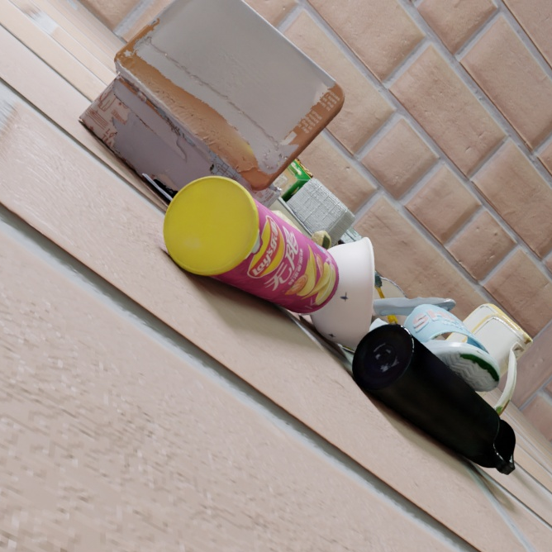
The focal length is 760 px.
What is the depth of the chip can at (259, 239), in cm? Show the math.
Edge pixels: (167, 210), (339, 275)
True span across the view ≈ 15.3 cm
Apparent span = √((339 − 167)² + (275 − 210)²) = 184 px
Distance = focal length × true span / apparent span = 760 × 15.3 / 184 = 63.2 cm
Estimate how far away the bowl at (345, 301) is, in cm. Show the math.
Edge pixels: (367, 237), (335, 343)
True span across the view ≈ 11.2 cm
Apparent span = √((367 − 335)² + (343 − 237)²) = 111 px
Distance = focal length × true span / apparent span = 760 × 11.2 / 111 = 76.7 cm
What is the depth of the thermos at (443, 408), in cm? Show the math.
Edge pixels: (360, 340), (514, 469)
True span across the view ≈ 20.6 cm
Apparent span = √((514 − 360)² + (469 − 340)²) = 201 px
Distance = focal length × true span / apparent span = 760 × 20.6 / 201 = 77.9 cm
